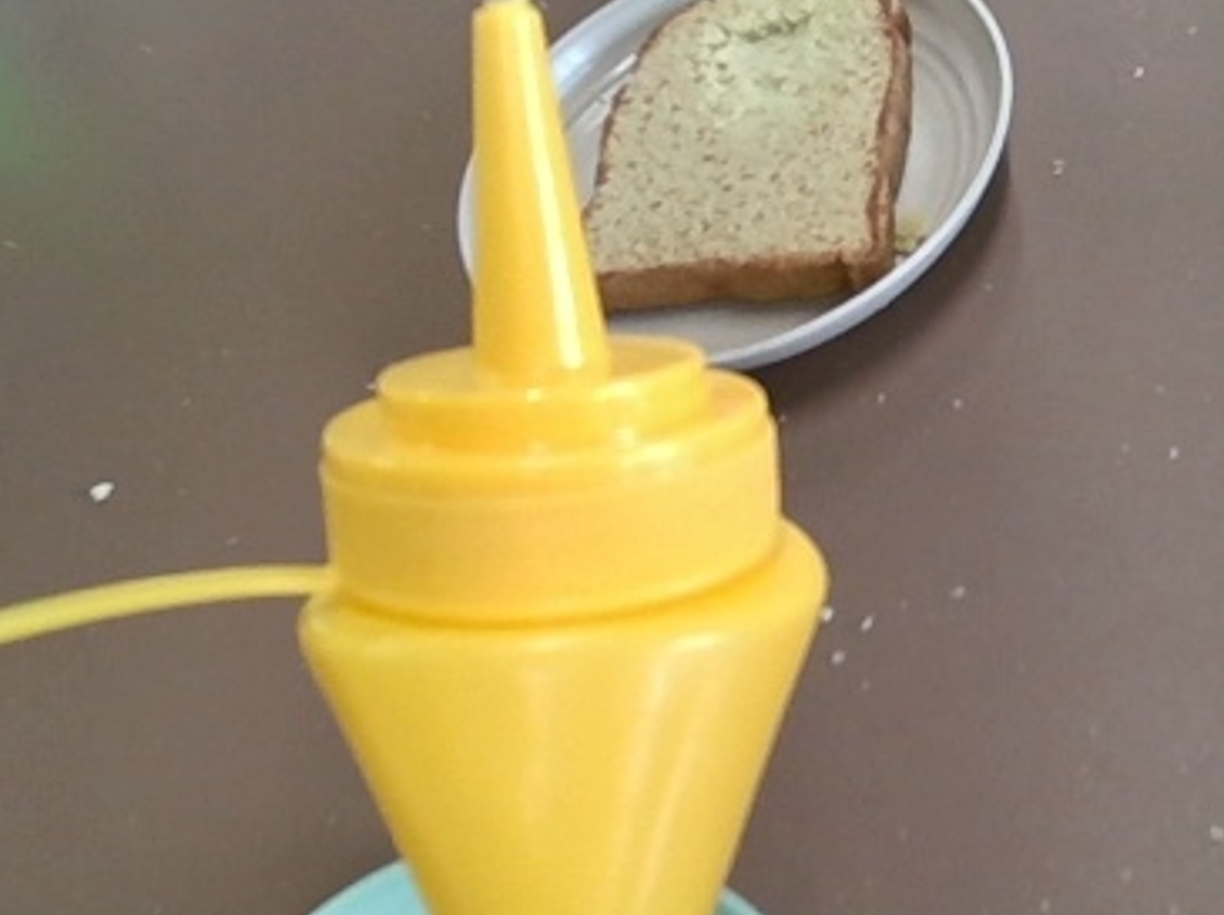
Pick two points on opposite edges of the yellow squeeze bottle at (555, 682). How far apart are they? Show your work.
True span ≈ 4.1 cm
Edges: (357, 751), (823, 589)
Span in the image = sqrt((823 - 357)^2 + (751 - 589)^2) = 493 px
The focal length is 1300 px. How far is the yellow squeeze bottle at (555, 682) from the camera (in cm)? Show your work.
Depth = focal length * true span / span in the image = 1300 * 4.1 / 493 = 10.8 cm
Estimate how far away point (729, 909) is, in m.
0.313
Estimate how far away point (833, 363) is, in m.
0.414
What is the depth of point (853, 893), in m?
0.328
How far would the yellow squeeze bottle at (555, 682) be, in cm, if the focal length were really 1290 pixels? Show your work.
Depth = focal length * true span / span in the image = 1290 * 4.1 / 493 = 10.7 cm
